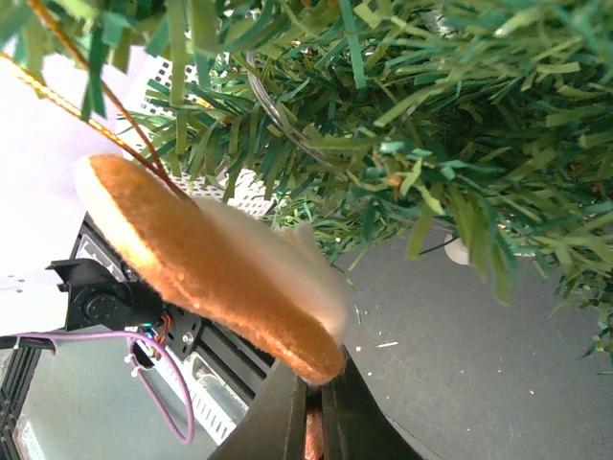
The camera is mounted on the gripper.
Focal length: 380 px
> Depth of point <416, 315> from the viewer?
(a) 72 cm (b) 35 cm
(b) 35 cm
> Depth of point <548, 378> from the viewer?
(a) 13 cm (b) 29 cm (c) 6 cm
(b) 29 cm
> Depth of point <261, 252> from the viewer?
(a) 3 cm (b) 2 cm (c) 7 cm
(c) 7 cm
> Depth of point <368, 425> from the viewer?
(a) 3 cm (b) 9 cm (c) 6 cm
(c) 6 cm
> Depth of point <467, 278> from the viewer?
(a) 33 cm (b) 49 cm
(a) 33 cm
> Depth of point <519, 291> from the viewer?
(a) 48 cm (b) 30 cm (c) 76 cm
(b) 30 cm
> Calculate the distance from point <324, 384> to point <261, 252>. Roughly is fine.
3 cm
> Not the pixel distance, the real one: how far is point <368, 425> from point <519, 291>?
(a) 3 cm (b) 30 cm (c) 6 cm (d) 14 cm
(b) 30 cm
